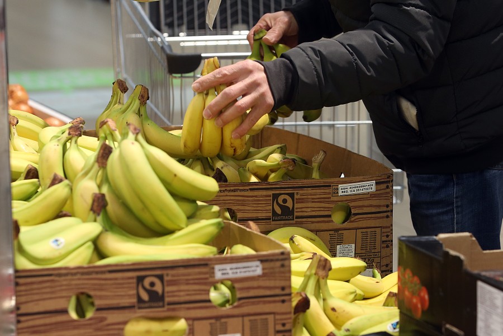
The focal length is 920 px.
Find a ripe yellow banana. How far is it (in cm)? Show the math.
Position in the image: (136, 248)
Edges: (95, 243), (216, 251)
Span in the image = √((216 − 95)² + (251 − 243)²) = 121 px
True span ≈ 20.4 cm
Depth = focal length × true span / span in the image = 920 × 20.4 / 121 = 155.1 cm
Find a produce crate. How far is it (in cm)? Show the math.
Position in the image: (322, 199)
Edges: (220, 184), (391, 221)
Span in the image = √((391 − 220)² + (221 − 184)²) = 175 px
True span ≈ 39.3 cm
Depth = focal length × true span / span in the image = 920 × 39.3 / 175 = 206.6 cm
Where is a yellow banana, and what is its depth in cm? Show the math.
Position in the image: (151, 180)
Edges: (123, 140), (176, 229)
Span in the image = √((176 − 123)² + (229 − 140)²) = 104 px
True span ≈ 17.5 cm
Depth = focal length × true span / span in the image = 920 × 17.5 / 104 = 154.8 cm
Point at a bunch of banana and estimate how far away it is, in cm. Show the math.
Position in the image: (207, 127)
Edges: (205, 60), (213, 155)
Span in the image = √((213 − 205)² + (155 − 60)²) = 95 px
True span ≈ 20.9 cm
Depth = focal length × true span / span in the image = 920 × 20.9 / 95 = 202.4 cm
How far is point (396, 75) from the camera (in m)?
1.963
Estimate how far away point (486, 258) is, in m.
1.565
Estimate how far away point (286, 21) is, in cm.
254.6
